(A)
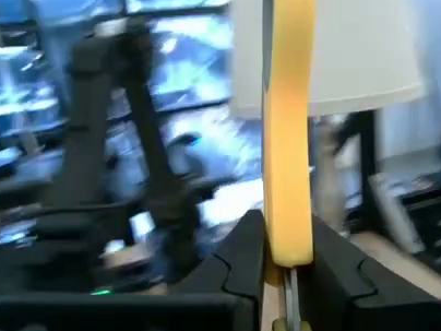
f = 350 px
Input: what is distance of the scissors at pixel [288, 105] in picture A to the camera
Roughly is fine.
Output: Approx. 82mm
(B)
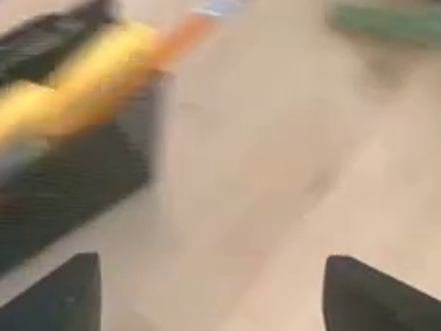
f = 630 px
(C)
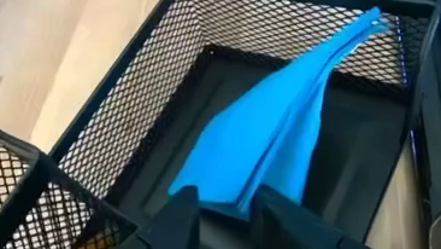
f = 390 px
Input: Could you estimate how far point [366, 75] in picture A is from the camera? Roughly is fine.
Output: Approx. 362mm
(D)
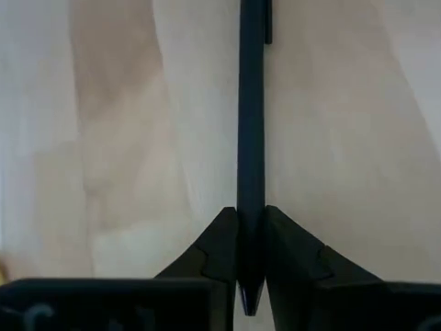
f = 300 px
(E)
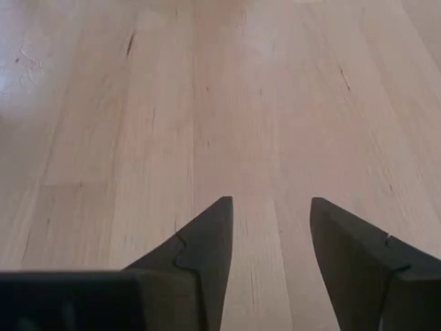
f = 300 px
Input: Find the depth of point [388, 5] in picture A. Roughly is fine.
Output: Approx. 369mm
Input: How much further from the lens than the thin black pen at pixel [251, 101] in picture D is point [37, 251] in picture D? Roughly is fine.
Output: Approx. 22mm
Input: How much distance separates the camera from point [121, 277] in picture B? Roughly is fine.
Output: Approx. 321mm
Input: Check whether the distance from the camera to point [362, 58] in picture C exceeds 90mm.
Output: Yep
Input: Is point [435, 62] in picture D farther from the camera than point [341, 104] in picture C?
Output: Nope
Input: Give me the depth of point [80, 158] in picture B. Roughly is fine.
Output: Approx. 282mm
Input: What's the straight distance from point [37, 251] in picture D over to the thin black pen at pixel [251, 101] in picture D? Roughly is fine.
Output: Approx. 115mm
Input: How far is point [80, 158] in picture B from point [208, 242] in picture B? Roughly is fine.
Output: Approx. 90mm
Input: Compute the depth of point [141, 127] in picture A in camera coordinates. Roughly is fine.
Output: Approx. 525mm
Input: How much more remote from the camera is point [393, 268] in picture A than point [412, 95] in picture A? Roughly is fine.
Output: Approx. 173mm
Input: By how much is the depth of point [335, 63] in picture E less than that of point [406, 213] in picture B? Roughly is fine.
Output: 137mm
